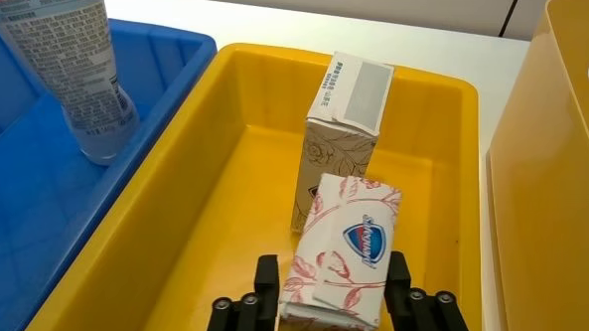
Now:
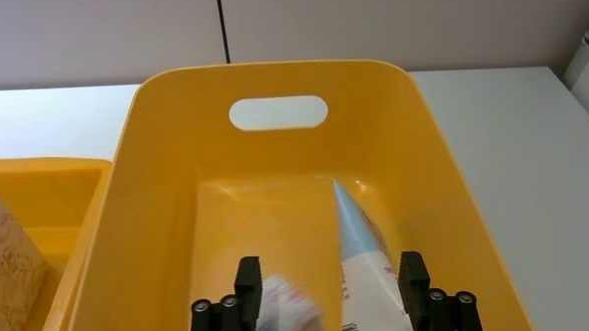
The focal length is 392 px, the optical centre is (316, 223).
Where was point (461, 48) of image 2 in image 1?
out of view
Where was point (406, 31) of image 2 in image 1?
out of view
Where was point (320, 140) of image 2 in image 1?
out of view
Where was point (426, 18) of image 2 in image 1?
out of view
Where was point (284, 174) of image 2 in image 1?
out of view
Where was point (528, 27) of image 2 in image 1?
out of view
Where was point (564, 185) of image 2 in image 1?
out of view
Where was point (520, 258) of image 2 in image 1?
out of view
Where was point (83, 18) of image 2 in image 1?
out of view
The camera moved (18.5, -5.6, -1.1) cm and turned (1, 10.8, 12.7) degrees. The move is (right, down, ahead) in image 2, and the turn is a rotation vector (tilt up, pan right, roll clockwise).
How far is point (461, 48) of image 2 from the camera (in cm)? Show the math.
In image 1: out of view, so can't triangulate
Depth by eye ≈ 47.0 cm
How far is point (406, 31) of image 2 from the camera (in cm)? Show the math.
In image 1: out of view, so can't triangulate
Depth by eye ≈ 45.0 cm
